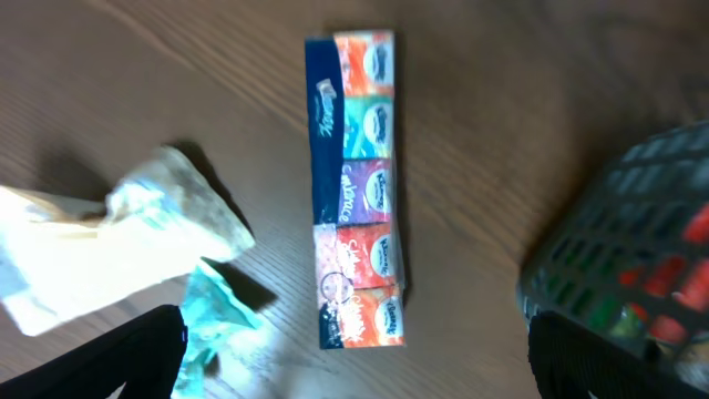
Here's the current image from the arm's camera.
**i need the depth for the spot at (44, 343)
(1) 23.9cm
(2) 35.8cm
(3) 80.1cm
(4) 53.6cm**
2

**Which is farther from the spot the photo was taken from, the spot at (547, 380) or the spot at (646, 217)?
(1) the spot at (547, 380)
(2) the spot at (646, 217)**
2

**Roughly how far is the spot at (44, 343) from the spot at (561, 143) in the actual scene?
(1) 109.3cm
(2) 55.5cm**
2

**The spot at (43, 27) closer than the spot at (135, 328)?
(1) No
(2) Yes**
1

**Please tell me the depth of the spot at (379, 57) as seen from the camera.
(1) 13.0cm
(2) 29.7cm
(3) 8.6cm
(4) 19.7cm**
2

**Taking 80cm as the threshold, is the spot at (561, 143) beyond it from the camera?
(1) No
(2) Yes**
1

